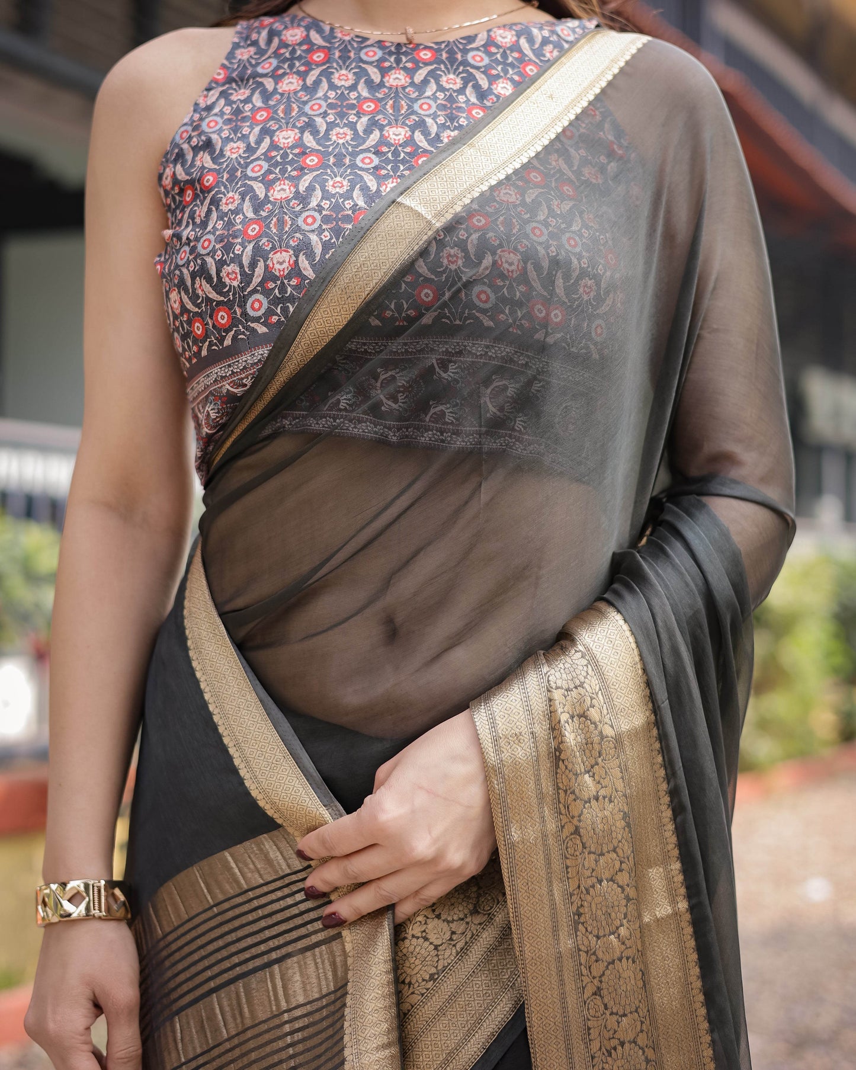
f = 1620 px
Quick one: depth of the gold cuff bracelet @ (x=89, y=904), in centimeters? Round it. 104 centimeters
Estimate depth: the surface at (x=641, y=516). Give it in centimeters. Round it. 108 centimeters
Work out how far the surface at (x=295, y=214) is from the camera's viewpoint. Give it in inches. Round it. 39 inches
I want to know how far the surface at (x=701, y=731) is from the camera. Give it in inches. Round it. 40 inches
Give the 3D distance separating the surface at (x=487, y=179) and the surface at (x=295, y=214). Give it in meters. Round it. 0.12 meters
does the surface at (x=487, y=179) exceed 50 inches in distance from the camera no
